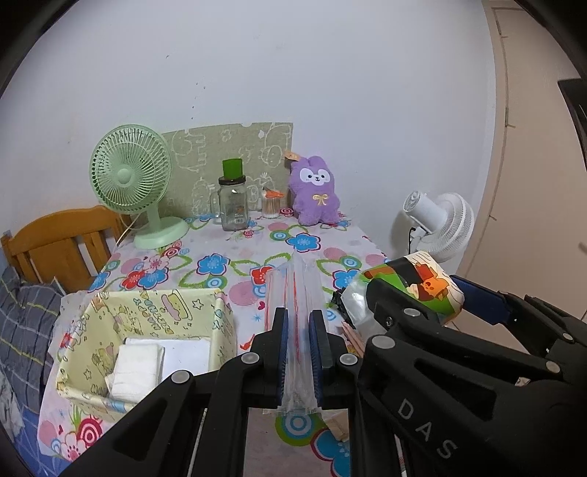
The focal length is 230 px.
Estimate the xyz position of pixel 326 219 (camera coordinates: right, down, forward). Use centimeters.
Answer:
(8.5, -10.3, 62.3)

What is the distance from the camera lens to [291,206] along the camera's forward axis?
739 mm

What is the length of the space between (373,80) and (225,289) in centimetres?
77.0

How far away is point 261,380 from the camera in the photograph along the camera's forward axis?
67 mm

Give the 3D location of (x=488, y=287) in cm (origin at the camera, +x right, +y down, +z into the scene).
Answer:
(105.8, 16.8, 89.9)

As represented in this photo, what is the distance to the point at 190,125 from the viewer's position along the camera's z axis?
524 mm

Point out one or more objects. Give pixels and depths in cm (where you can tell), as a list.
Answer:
- green fan (131, 179): 36.6 cm
- glass jar (232, 204)
- folded white cloth (138, 370): 20.4 cm

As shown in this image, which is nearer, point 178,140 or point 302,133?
point 178,140

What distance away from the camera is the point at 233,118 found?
0.55 metres

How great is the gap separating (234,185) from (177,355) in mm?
412

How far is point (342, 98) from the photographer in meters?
0.58

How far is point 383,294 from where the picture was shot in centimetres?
10.9

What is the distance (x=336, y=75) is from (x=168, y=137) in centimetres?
54.6

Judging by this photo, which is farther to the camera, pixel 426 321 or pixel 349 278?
pixel 349 278

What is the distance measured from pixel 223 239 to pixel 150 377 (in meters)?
0.39

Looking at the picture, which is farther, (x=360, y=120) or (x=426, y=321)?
(x=360, y=120)

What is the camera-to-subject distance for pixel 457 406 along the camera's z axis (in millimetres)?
31

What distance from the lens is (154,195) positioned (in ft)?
1.41
